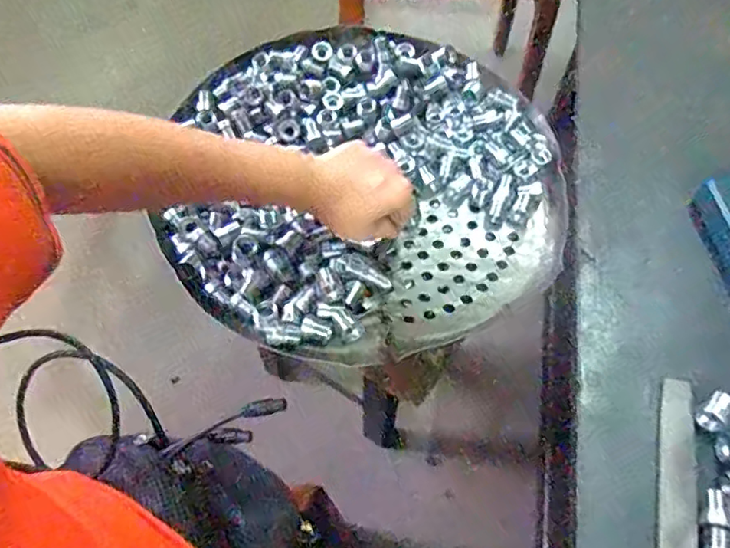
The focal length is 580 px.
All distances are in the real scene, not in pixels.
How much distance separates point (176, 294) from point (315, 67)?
0.623m

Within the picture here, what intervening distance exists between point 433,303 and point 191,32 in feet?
1.117

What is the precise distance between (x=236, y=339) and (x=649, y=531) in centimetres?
81.1

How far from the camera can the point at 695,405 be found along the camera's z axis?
1.337ft

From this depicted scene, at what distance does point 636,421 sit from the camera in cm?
40.7

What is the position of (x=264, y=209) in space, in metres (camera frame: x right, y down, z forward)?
(-0.089, -0.057, 0.516)

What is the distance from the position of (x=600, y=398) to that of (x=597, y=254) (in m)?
0.126

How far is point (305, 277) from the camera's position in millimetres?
492

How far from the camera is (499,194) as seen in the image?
559 millimetres

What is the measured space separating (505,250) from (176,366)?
0.720 metres

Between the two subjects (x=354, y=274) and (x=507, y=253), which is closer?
(x=354, y=274)

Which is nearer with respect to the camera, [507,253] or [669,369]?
[669,369]

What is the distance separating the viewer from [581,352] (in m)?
0.438

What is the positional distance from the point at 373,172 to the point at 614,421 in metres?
0.254

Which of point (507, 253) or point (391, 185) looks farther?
point (507, 253)

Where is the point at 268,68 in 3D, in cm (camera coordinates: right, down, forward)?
(-10.1, -21.4, 60.4)

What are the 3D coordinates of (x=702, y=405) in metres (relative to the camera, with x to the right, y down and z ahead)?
(0.234, 0.091, 0.402)

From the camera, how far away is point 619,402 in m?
0.415

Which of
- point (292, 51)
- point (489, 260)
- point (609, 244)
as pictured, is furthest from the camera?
point (292, 51)

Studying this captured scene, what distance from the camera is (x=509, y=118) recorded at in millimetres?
583

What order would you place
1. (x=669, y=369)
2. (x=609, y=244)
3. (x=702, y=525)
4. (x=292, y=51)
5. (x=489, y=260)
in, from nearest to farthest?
(x=702, y=525) < (x=669, y=369) < (x=609, y=244) < (x=489, y=260) < (x=292, y=51)

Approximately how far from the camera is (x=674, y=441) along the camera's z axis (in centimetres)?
39.7

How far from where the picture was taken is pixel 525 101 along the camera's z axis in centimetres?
59.0
